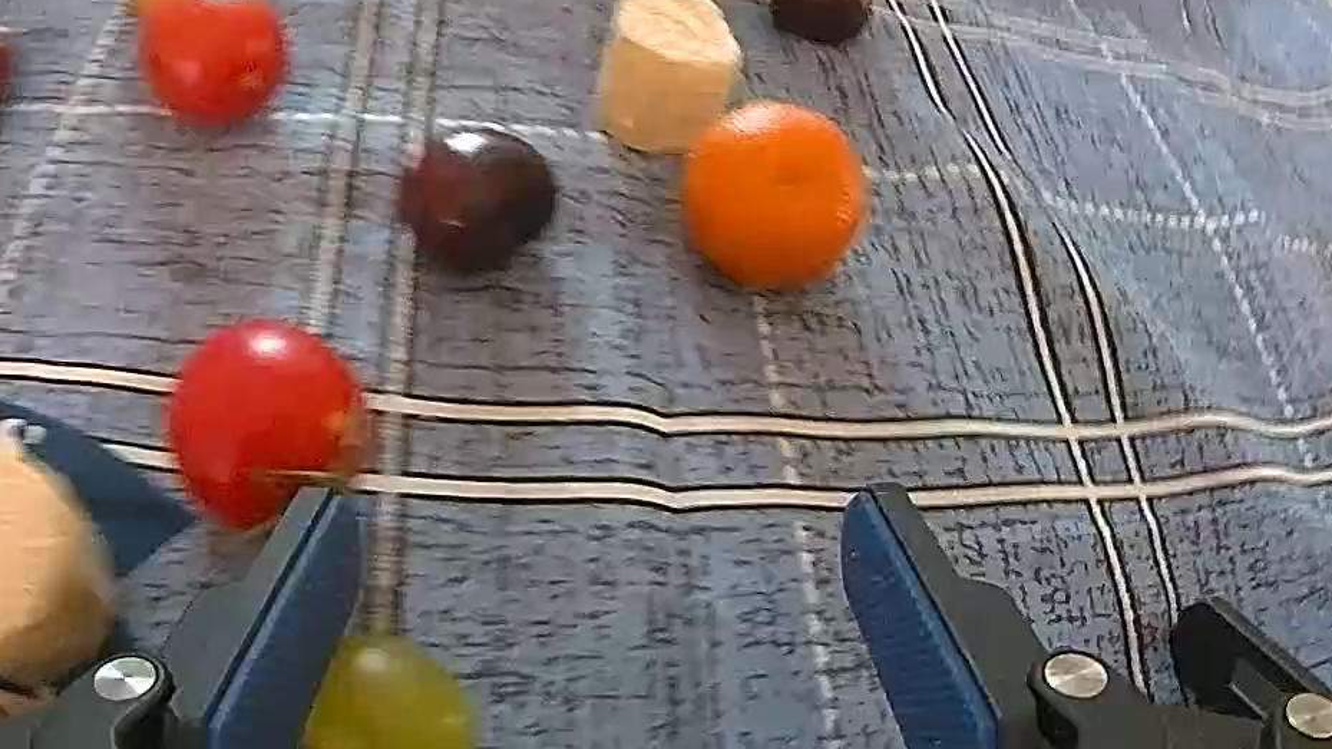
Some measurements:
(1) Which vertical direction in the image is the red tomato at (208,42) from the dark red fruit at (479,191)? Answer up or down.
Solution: up
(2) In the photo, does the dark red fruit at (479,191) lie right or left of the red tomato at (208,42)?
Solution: right
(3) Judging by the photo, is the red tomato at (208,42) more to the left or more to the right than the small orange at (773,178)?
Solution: left
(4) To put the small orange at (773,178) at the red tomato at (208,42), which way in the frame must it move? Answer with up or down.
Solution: up
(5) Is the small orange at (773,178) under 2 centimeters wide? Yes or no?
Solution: no
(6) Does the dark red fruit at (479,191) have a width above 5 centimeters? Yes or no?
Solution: no
